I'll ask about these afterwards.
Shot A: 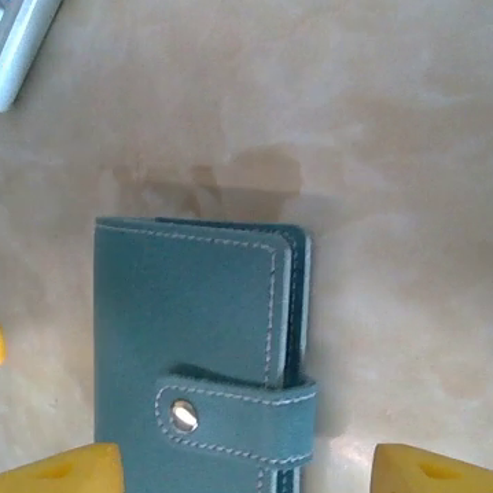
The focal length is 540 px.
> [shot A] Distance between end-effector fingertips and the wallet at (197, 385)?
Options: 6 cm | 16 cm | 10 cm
6 cm
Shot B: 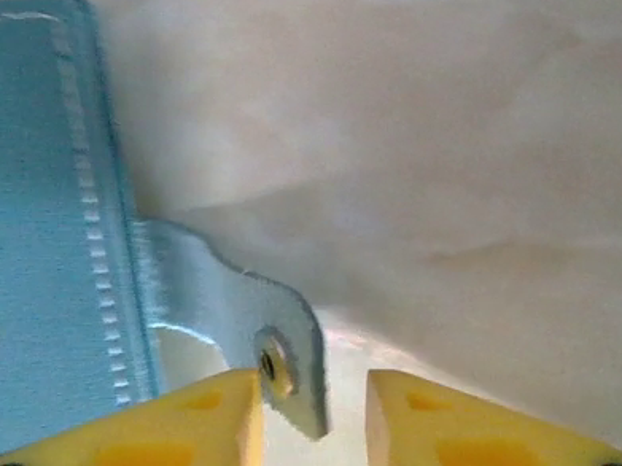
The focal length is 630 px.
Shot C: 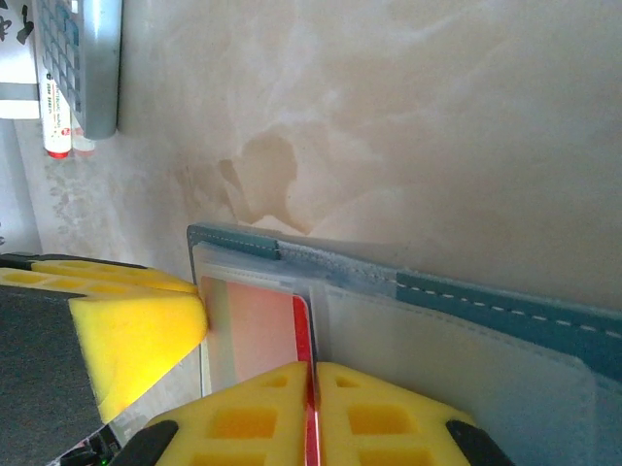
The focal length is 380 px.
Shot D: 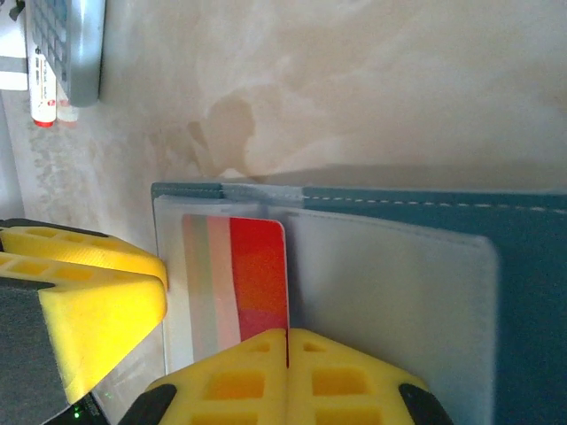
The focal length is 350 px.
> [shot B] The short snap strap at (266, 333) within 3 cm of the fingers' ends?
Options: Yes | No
Yes
